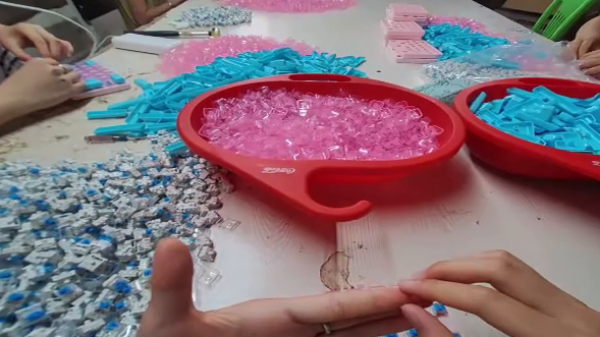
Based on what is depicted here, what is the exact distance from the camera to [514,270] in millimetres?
141

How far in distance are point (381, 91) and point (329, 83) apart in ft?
0.255

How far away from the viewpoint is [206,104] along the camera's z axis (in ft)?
1.330

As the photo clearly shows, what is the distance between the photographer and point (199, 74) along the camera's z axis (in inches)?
22.71

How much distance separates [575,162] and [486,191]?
0.366 ft

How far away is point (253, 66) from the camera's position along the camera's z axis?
1.872 ft

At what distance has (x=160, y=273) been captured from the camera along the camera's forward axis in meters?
0.152

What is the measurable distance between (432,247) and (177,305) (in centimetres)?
26.1

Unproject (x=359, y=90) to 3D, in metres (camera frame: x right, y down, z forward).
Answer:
(0.086, -0.150, 0.460)

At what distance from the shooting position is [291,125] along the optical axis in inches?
15.94

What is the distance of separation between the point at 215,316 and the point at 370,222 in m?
0.230

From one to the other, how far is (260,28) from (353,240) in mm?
979

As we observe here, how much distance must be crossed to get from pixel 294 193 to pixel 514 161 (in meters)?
0.281

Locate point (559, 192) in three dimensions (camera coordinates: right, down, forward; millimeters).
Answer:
(344, 42, 394)

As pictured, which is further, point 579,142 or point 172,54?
point 172,54

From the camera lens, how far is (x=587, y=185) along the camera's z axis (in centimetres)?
40.3

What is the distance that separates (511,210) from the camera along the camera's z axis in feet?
1.208

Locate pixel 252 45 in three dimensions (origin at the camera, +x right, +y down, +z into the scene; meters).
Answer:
(-0.101, -0.354, 0.711)

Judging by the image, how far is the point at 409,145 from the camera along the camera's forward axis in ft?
1.323
